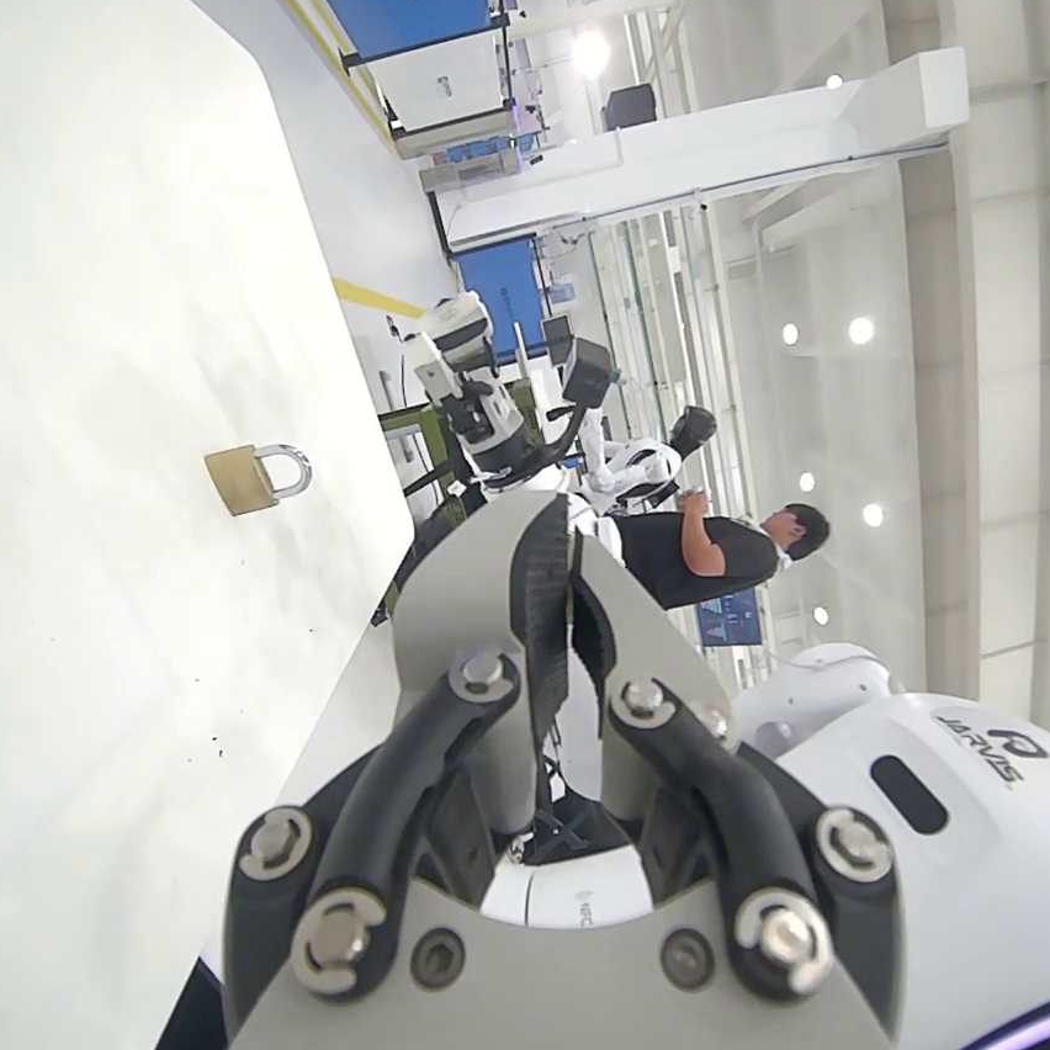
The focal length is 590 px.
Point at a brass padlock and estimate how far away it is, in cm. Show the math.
Position in the image: (237, 472)
Endpoints: (253, 446), (269, 506)
Span in pixels = √((269 − 253)² + (506 − 446)²) = 62 px
True span ≈ 4.2 cm
Depth = focal length × true span ÷ span in pixels = 590 × 4.2 ÷ 62 = 40.0 cm
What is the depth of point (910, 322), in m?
3.96
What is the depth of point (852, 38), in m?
3.64
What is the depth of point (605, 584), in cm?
11.7
